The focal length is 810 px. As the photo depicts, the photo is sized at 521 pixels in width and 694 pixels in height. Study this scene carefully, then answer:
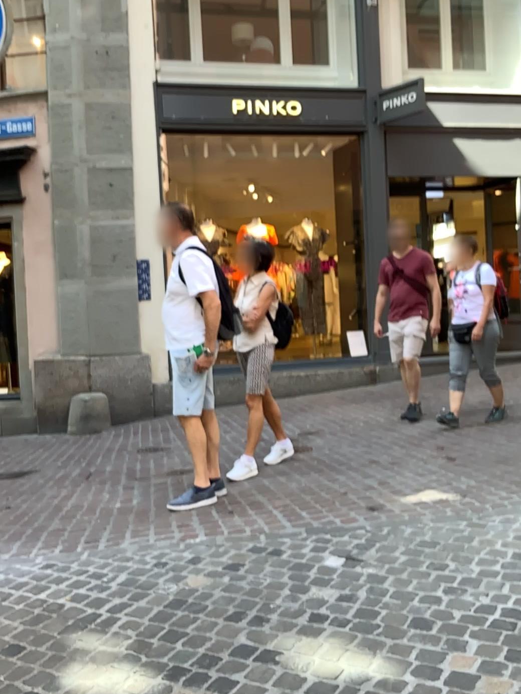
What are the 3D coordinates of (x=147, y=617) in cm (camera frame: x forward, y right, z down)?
(316, -44, 105)

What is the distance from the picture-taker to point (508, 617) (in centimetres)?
288

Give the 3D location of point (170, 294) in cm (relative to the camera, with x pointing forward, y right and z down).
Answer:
(476, -53, -31)

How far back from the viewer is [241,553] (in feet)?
12.3

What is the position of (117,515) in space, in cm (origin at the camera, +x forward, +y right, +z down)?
(450, -79, 93)

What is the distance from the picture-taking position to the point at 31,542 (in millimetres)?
4175

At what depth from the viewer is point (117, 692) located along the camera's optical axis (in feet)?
8.74

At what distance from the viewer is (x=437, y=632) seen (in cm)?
283

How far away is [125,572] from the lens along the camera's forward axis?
3.66 metres

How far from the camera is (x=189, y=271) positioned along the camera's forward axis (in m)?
4.70

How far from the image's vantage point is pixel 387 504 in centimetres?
427

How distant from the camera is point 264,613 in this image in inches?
122
